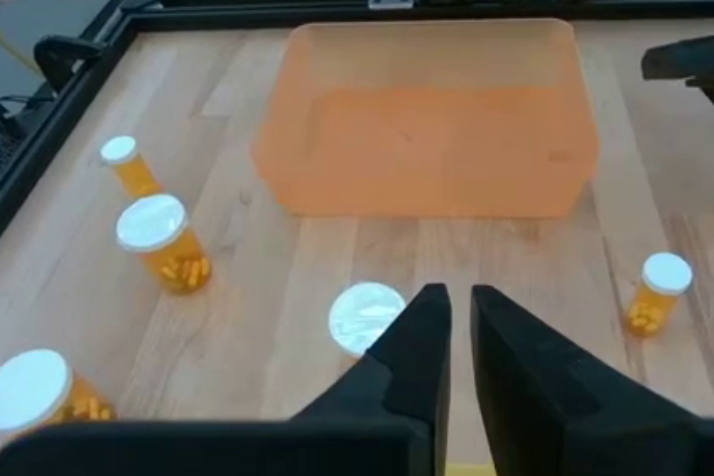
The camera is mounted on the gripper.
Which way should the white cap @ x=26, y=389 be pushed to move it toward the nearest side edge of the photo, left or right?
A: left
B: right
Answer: A
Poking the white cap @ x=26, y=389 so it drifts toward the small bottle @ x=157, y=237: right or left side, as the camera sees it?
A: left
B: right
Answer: A
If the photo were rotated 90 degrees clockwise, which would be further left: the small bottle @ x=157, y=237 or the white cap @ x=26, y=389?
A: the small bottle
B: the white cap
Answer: B
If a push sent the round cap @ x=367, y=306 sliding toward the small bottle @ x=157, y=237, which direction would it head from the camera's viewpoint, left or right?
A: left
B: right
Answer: A
